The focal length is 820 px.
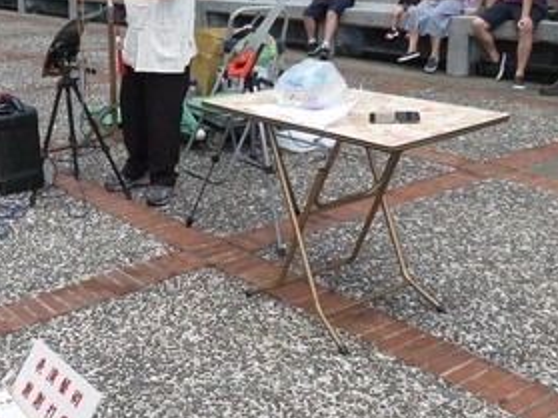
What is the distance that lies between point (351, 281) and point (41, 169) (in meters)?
2.14

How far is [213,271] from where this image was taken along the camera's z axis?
12.7ft

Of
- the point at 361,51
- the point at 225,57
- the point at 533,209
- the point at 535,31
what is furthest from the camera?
the point at 361,51

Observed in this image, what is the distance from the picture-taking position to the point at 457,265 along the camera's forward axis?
13.1 feet

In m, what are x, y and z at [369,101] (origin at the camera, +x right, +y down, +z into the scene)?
(0.36, -0.44, 3.41)

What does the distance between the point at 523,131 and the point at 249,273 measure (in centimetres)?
336

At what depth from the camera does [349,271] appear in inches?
155

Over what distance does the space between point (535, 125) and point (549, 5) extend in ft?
7.42

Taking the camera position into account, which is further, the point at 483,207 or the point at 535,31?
the point at 535,31

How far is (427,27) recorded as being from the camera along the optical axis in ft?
28.7

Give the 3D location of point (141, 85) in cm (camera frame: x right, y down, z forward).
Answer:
(-79, -71, 461)

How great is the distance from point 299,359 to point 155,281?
2.97ft

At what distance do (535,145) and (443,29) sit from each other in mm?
2961

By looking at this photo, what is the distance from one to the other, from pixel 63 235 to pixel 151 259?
59 centimetres

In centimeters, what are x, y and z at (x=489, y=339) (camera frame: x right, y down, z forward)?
(79, 49, 333)

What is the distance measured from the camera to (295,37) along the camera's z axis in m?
10.4

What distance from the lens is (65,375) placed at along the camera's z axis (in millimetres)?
2104

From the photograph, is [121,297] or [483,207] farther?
[483,207]

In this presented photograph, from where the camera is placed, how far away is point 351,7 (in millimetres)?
9560

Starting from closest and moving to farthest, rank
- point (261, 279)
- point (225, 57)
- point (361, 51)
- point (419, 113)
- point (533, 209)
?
point (419, 113) < point (261, 279) < point (533, 209) < point (225, 57) < point (361, 51)

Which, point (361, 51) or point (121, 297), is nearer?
point (121, 297)

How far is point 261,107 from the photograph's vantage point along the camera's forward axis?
3.29 meters

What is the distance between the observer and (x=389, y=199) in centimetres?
488
